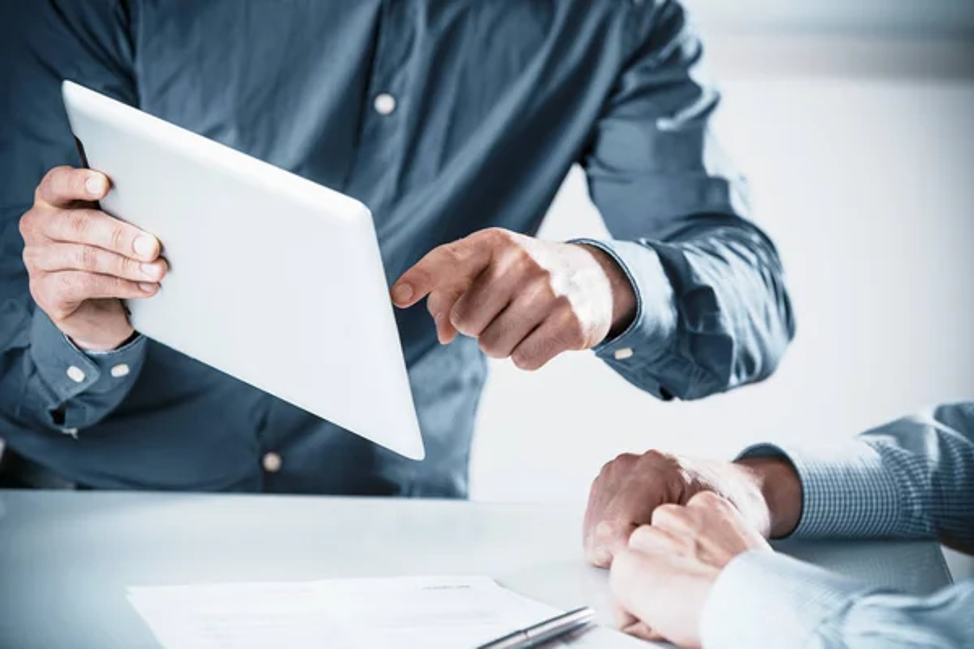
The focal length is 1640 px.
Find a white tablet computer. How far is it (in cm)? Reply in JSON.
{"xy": [257, 270], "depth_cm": 83.3}
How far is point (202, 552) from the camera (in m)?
0.91
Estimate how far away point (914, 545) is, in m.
0.94
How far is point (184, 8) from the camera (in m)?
1.11
